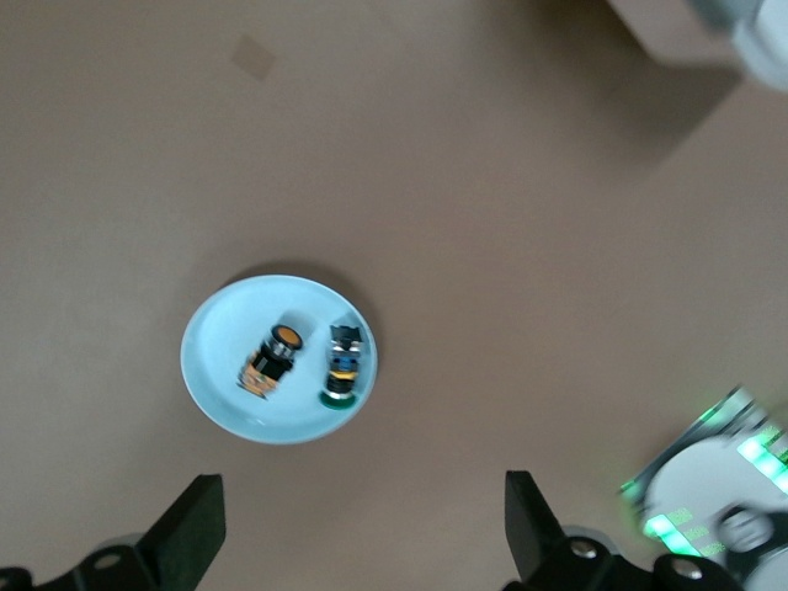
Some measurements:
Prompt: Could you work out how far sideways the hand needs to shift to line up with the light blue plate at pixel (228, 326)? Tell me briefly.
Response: It's 0.154 metres to the left.

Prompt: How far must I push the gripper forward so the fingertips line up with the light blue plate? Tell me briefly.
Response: Approx. 0.297 metres.

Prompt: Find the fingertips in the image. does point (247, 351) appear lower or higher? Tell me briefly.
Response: Point (247, 351) is higher in the image.

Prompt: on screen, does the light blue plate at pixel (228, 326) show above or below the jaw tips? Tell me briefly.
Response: In the frame, the light blue plate at pixel (228, 326) is above the jaw tips.

